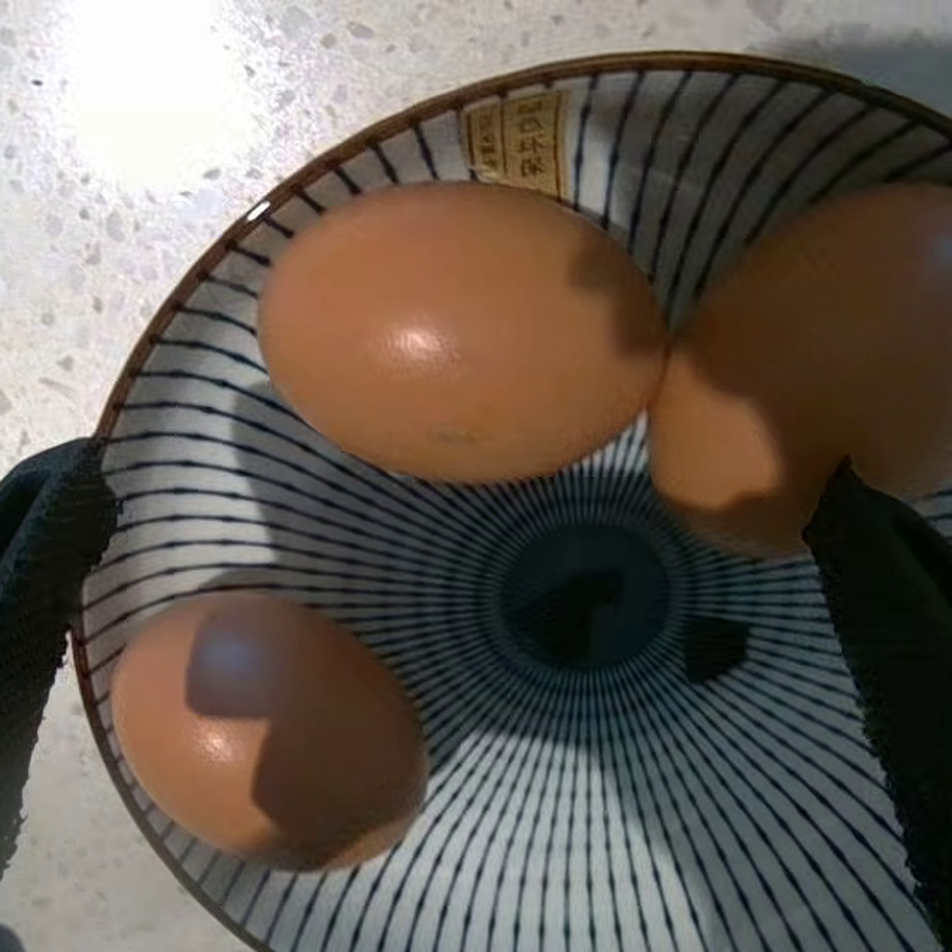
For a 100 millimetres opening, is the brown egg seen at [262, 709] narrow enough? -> yes
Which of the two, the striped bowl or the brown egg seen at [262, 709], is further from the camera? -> the striped bowl
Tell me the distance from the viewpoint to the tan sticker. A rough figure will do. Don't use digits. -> one hundred forty millimetres
